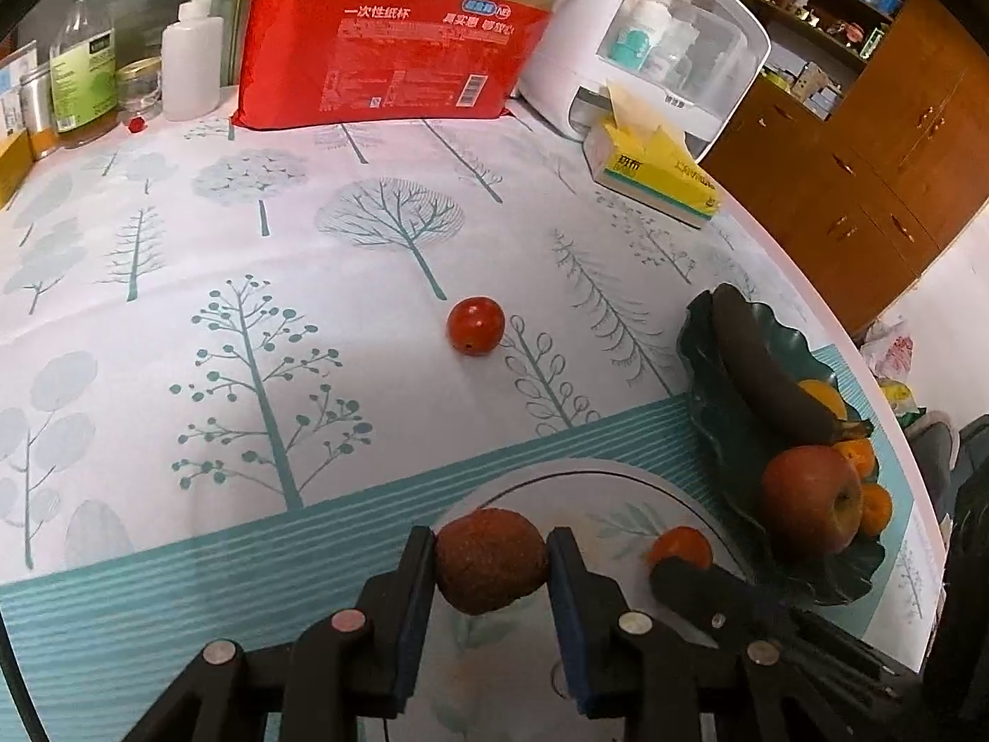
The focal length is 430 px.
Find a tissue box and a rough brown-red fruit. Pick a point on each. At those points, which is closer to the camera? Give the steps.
Tissue box: at (656, 172), depth: about 34.3 cm
Rough brown-red fruit: at (492, 560), depth: about 10.4 cm
Comparison: 10.4 < 34.3
Closer to the camera: rough brown-red fruit
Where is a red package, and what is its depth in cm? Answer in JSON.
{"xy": [430, 74], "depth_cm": 28.7}
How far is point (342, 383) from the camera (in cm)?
17.8
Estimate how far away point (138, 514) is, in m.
0.12
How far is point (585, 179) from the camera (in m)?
0.36
